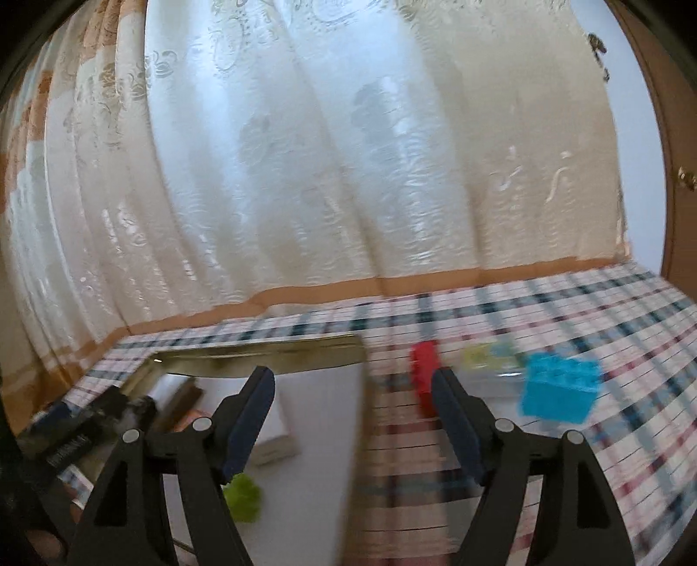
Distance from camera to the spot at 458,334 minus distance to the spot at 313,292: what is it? -0.125 meters
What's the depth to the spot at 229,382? 0.270 meters
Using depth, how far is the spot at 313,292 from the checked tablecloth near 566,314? 0.361 meters
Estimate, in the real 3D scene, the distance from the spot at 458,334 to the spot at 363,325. 0.120 meters
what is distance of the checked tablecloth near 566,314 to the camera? 0.252 meters
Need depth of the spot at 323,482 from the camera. 0.153 meters
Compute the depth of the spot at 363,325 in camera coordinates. 0.340 meters
